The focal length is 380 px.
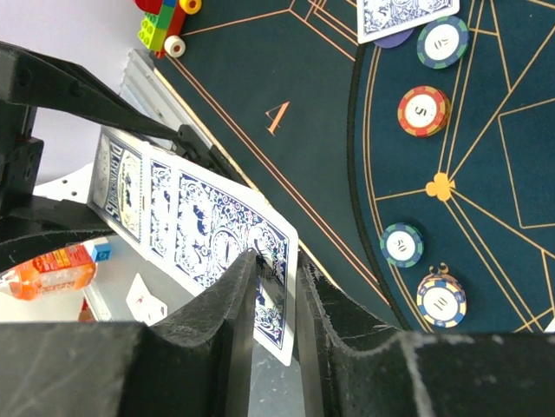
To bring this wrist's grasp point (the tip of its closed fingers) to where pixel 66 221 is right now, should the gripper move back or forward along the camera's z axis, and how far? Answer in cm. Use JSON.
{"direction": "forward", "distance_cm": 8.0}

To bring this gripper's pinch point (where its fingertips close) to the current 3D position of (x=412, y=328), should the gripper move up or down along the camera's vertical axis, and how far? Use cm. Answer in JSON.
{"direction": "down", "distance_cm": 8.6}

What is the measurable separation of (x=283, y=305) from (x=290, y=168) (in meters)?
0.312

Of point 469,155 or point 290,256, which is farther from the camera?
point 469,155

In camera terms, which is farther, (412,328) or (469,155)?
(412,328)

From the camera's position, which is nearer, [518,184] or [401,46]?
[518,184]

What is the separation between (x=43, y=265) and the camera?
74.5 cm

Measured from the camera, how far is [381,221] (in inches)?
14.38

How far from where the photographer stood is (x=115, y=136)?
0.728 feet

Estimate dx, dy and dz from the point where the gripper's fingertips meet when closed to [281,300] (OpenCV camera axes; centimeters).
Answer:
(0.3, 0.5, -1.0)

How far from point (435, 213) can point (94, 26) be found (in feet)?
1.852

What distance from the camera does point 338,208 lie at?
39.9 cm

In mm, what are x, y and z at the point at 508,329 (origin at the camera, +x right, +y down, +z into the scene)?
(187, 98, 299)

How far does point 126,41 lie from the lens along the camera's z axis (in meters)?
0.624

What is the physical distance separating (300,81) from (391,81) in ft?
0.356

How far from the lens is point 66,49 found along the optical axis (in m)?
0.578

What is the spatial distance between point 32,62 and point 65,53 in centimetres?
50.5

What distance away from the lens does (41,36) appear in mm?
543

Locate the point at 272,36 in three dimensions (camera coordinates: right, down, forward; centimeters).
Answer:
(-0.6, -19.7, 43.5)

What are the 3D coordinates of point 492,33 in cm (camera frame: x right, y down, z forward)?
(16.4, -13.3, 28.6)

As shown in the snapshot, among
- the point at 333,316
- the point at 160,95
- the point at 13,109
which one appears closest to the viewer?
the point at 333,316

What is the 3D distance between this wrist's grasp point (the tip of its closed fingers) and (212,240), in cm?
3.5

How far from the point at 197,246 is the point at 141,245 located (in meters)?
0.057

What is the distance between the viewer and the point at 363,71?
361 millimetres

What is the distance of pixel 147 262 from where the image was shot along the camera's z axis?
67.8cm

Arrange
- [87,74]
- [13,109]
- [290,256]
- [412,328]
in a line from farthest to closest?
[412,328]
[87,74]
[13,109]
[290,256]

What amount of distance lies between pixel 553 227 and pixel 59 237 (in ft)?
1.097
